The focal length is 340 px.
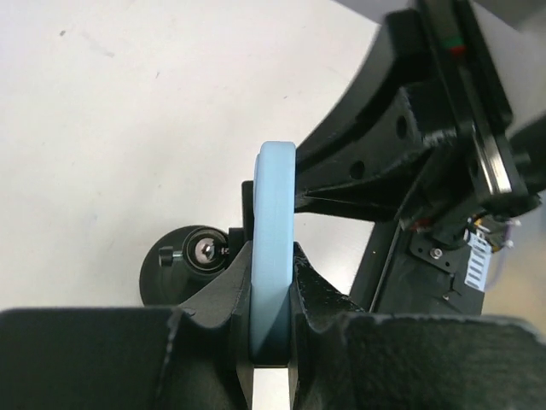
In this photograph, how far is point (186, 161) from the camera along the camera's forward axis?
398 millimetres

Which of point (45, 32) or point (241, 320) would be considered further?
point (45, 32)

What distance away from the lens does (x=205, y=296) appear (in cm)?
8.7

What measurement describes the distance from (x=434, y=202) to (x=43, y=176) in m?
0.394

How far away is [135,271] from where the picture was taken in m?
0.356

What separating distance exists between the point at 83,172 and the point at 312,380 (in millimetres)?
395

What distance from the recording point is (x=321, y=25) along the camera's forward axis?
0.486m

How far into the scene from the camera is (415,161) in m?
0.135

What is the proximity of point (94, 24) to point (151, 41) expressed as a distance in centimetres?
7.5

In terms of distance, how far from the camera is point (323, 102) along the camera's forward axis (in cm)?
45.0

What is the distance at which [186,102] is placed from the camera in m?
0.419

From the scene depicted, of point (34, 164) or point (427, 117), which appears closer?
point (427, 117)

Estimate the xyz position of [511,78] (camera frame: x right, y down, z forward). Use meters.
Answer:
(0.070, -0.039, 0.098)

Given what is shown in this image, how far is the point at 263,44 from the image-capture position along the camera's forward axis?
1.511 feet

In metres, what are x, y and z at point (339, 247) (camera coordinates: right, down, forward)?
(0.078, 0.044, 0.400)

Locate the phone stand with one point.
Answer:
(183, 260)

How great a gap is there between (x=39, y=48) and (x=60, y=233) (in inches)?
9.36

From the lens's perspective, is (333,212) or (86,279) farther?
(86,279)
